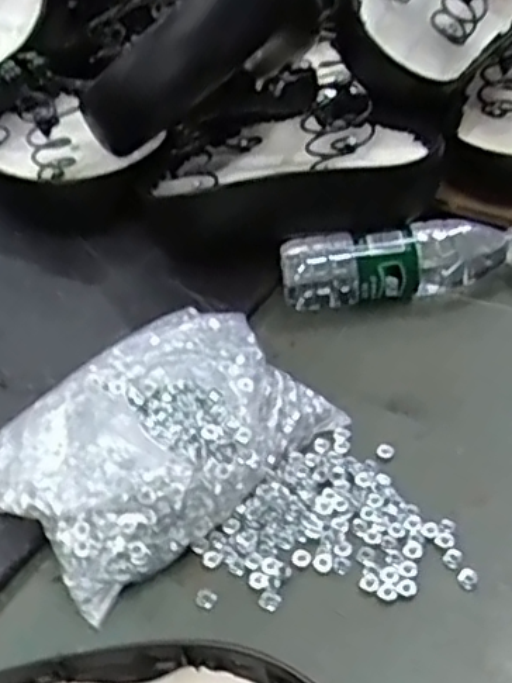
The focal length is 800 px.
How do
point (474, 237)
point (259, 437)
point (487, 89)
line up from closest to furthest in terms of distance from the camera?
1. point (259, 437)
2. point (474, 237)
3. point (487, 89)

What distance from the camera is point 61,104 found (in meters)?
0.974

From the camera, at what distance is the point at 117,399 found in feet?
1.996

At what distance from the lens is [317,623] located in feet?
1.608

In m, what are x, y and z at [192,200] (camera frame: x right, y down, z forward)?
(-0.057, -0.124, 0.733)

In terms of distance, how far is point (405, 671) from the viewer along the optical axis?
0.462 meters

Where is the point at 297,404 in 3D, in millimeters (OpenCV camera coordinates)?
(32, 50, 619)

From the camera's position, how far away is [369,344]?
0.714 m

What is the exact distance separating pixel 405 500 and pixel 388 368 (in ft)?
0.496

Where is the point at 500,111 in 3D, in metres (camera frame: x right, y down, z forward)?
(0.249, -0.231, 0.839)

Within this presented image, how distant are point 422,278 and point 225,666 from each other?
1.438ft

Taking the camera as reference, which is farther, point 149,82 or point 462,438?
point 149,82

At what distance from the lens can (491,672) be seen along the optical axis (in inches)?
18.01

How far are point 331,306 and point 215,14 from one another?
27.1cm

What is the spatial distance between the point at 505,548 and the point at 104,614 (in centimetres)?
27.1

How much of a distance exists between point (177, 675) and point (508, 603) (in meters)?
0.220

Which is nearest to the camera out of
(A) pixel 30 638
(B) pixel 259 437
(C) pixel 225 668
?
(C) pixel 225 668

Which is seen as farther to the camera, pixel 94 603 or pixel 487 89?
pixel 487 89

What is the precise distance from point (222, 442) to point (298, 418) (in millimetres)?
78

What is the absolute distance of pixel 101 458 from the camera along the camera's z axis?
0.550 meters

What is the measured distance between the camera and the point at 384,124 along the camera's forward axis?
0.789 metres

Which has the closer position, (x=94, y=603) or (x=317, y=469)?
(x=94, y=603)

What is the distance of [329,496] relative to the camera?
56.4cm
